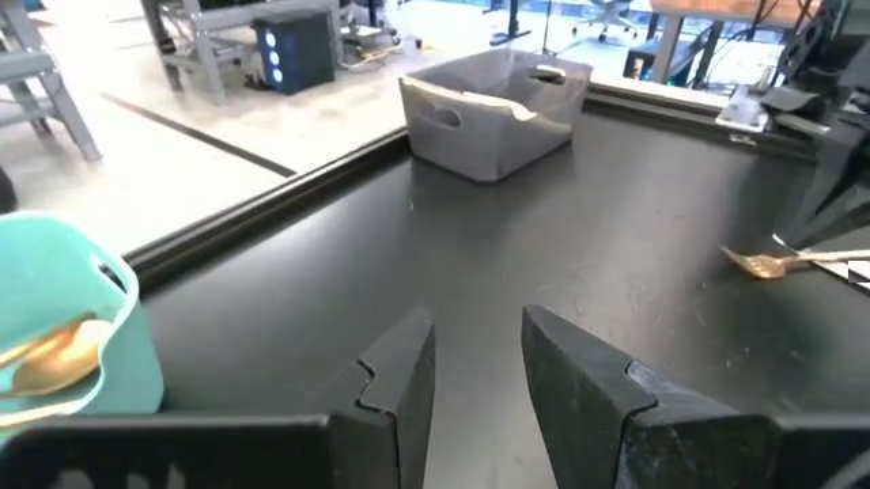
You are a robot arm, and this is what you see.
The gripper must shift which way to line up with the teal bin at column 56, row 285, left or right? The answer is left.
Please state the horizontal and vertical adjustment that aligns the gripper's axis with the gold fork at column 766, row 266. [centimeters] The gripper should go 24.3 cm right and 7.3 cm down.
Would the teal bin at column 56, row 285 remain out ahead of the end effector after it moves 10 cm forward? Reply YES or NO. YES
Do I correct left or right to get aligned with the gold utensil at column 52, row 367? It's left for the gold utensil at column 52, row 367.
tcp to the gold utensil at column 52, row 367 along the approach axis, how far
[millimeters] Looks like 114 mm.
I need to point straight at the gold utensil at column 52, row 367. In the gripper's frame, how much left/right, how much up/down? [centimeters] It's 23.3 cm left and 9.4 cm down.
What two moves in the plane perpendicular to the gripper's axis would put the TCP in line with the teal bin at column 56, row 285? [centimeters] The in-plane displacement from the gripper axis to the teal bin at column 56, row 285 amounts to 25.4 cm left and 6.1 cm down.
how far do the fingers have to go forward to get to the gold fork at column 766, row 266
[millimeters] Looks like 218 mm.
